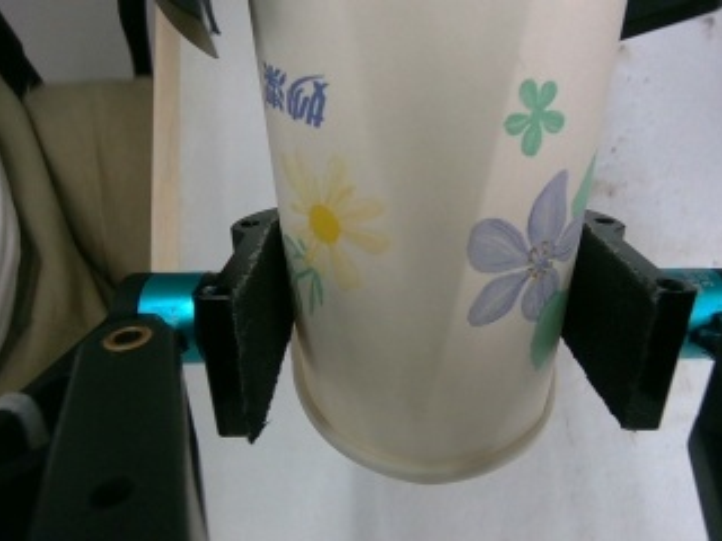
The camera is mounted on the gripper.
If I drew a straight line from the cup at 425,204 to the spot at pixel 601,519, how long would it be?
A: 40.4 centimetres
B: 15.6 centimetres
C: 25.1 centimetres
B
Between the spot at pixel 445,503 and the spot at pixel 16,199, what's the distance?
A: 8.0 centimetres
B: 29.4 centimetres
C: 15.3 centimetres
B
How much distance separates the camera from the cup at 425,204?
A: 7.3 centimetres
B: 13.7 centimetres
A
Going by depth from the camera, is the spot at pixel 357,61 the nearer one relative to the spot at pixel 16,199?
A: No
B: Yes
B
